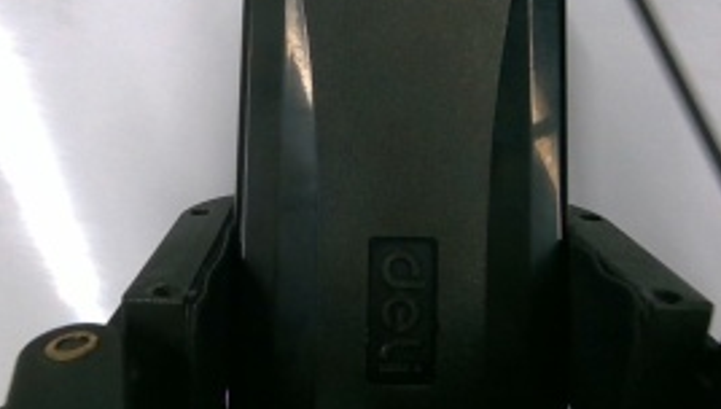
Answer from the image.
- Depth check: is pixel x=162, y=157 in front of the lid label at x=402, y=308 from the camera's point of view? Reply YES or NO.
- NO.
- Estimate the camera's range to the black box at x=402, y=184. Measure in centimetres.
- 7.6cm.
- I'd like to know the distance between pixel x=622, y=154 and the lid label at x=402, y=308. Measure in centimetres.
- 7.1cm.
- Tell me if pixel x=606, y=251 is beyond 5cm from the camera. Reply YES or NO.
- YES.
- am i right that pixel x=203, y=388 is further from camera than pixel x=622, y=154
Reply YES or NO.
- NO.
